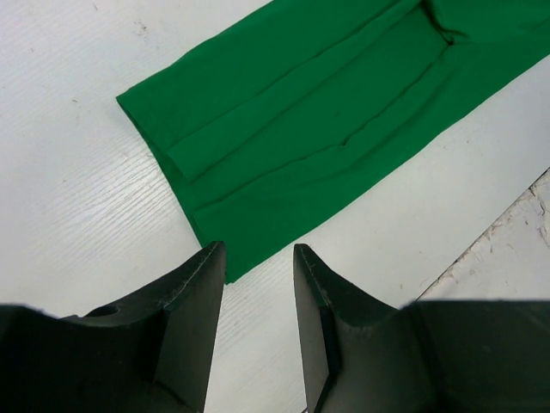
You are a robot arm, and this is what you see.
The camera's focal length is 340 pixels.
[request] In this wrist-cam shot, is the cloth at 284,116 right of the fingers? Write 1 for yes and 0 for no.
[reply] 1
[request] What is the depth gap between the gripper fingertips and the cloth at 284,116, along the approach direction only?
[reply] about 22.2 centimeters
